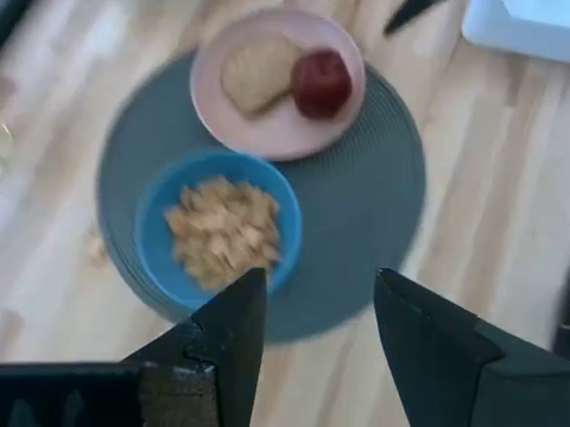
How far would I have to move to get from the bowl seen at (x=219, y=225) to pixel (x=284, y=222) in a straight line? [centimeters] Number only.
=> 6.6
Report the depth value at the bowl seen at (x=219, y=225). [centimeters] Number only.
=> 37.7
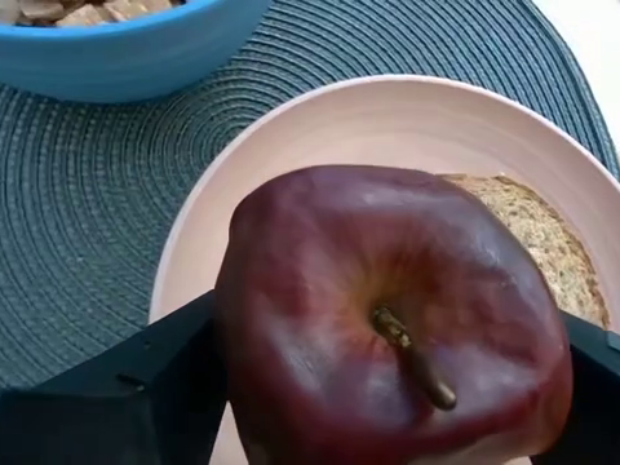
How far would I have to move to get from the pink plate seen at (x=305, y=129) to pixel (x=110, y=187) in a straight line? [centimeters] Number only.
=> 8.1
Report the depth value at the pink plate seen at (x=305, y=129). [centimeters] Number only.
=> 16.8
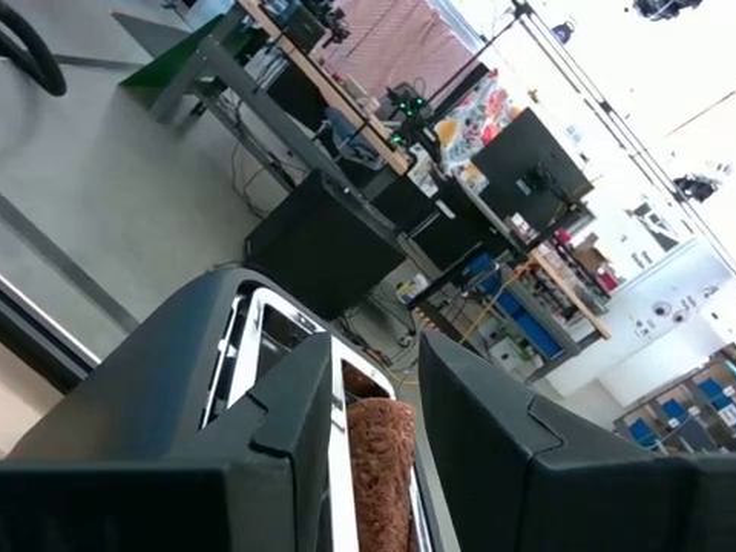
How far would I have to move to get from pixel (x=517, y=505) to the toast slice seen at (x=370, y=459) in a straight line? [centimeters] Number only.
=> 14.5
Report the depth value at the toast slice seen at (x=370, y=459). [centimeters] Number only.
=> 19.9
